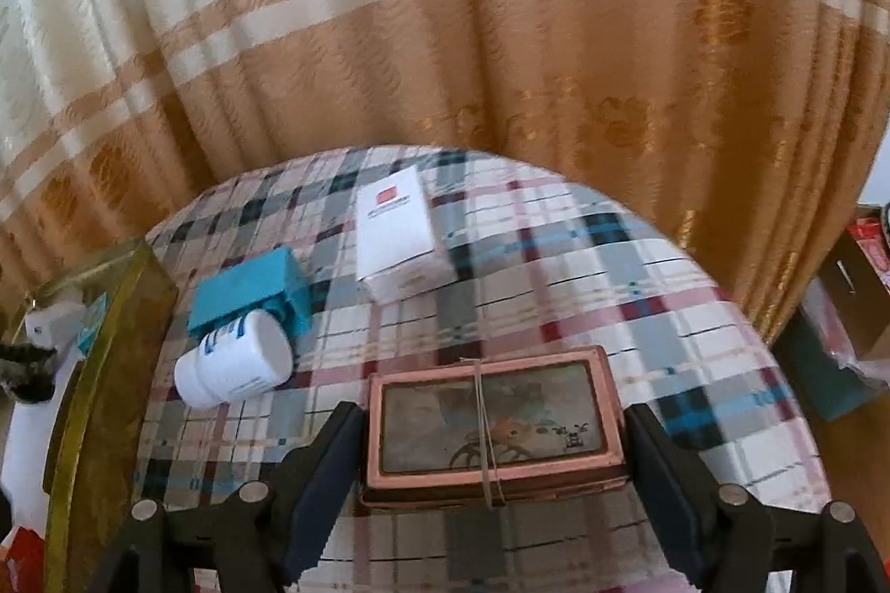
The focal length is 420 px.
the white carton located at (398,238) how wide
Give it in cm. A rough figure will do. 4 cm.
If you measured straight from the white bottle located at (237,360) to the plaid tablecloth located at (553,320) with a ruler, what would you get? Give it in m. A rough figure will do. 0.14 m.
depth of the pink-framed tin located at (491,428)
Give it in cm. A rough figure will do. 11 cm.
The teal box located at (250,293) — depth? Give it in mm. 181 mm.
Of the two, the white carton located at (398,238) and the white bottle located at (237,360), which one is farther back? The white carton.
